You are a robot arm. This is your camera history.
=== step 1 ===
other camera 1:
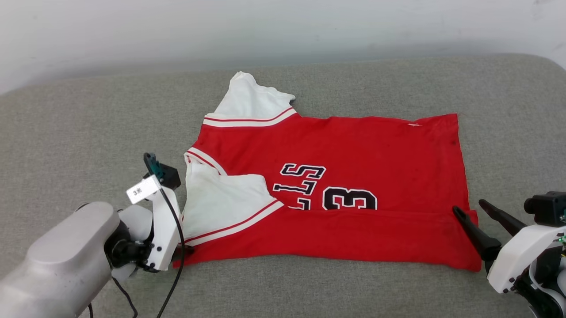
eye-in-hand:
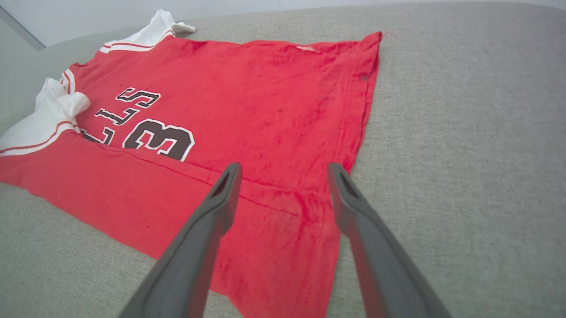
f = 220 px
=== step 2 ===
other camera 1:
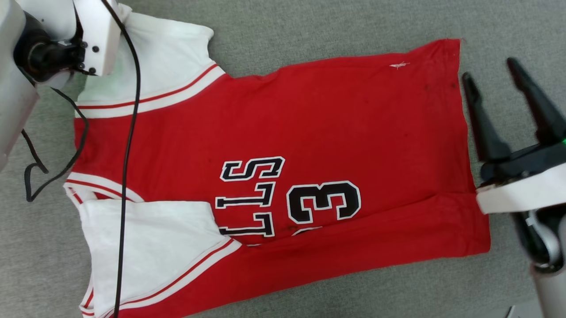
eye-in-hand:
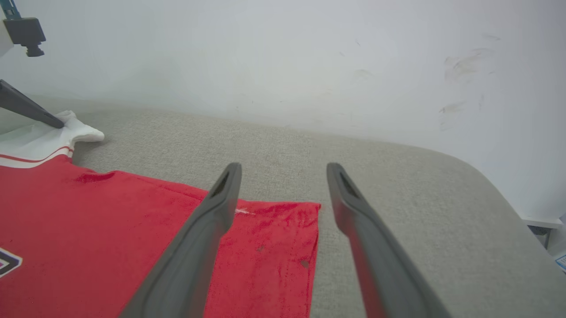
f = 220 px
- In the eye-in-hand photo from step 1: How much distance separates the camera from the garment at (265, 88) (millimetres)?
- Close to 225 mm.
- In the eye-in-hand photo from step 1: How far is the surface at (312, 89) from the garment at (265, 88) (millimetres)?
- roughly 49 mm
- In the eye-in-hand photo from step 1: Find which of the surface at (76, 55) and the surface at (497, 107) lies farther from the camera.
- The more distant is the surface at (76, 55).
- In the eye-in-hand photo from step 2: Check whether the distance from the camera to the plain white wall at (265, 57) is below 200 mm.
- Nope
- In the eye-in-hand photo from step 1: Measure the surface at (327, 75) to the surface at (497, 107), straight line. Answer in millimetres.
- About 147 mm, straight-line.
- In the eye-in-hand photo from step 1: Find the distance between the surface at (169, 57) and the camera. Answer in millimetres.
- Depth: 297 mm.
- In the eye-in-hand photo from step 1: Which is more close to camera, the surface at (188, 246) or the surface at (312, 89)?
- The surface at (188, 246), it seems.
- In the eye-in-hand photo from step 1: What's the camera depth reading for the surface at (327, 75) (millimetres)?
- 210 mm, roughly.
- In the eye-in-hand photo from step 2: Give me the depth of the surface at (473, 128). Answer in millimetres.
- Around 479 mm.
